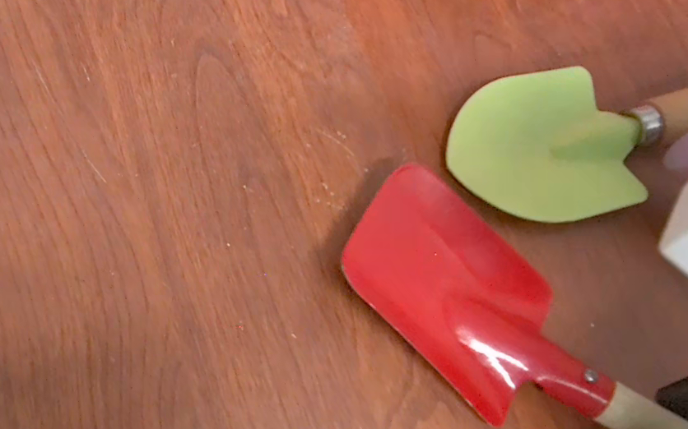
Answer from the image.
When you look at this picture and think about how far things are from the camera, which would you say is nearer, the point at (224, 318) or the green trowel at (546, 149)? the point at (224, 318)
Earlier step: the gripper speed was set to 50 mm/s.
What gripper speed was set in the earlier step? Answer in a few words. 50 mm/s
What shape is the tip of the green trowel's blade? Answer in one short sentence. The tip of the green blade is rounded.
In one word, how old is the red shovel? Unknown
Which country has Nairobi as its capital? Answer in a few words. Kenya
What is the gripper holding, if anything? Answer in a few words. Can't tell; no clear grip visible
